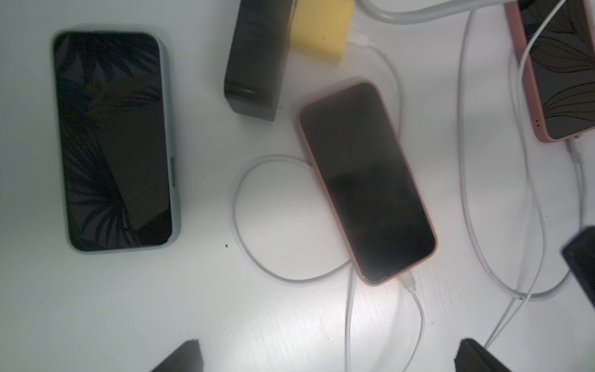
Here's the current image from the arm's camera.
1. Estimate, in the real 3D scene, the distance from the spot at pixel [76, 314] to the spot at pixel [434, 336]. In centimetres, please.
29.0 centimeters.
2. Between the spot at pixel [263, 61] and the spot at pixel [146, 244], which is at greater depth?
The spot at pixel [146, 244].
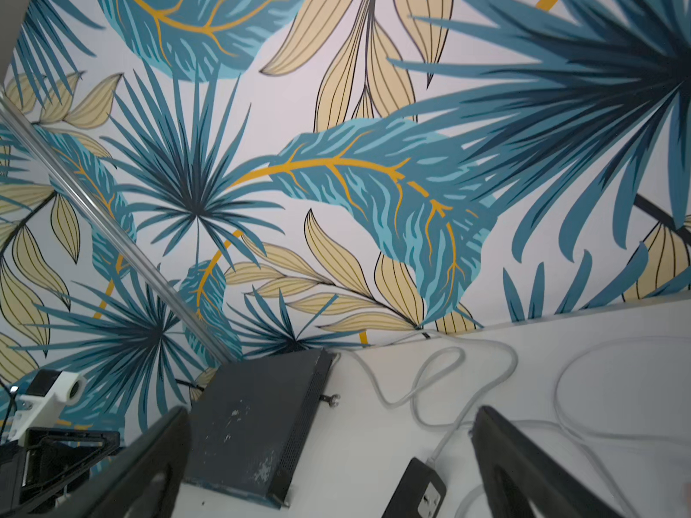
3. Estimate, in the real 3D scene, the distance from the spot at pixel [340, 50] to the spot at pixel [155, 363]. In centimetres, please.
85.3 centimeters.
4. Between the spot at pixel [674, 467] and the spot at pixel [209, 443], which is at greater depth?
The spot at pixel [209, 443].
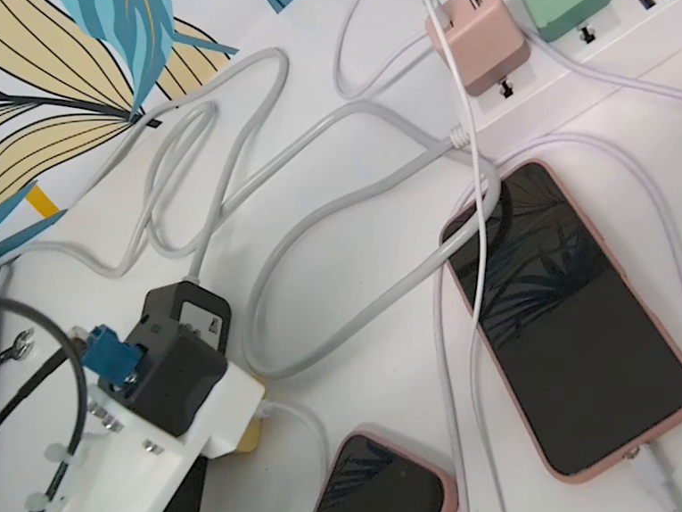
5. Estimate, in the real 3D scene, the distance from the spot at pixel [533, 173] to the spot at pixel [35, 453]. In centimetres, please.
45.2 centimeters.
6. Between the spot at pixel [598, 429] and the spot at pixel [533, 173], which is at greater depth?
The spot at pixel [533, 173].
